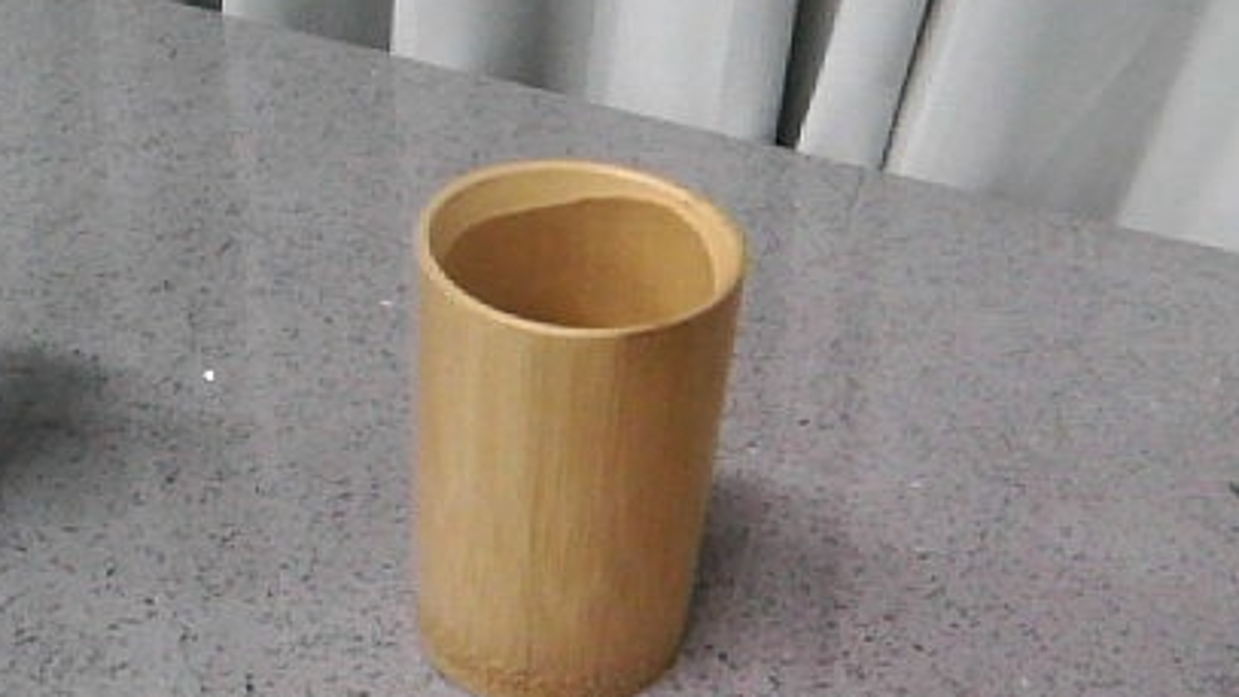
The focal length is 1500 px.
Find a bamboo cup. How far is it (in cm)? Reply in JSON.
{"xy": [576, 284], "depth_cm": 41.2}
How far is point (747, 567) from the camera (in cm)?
47.4
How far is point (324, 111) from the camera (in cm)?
65.4
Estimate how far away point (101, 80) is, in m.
0.642
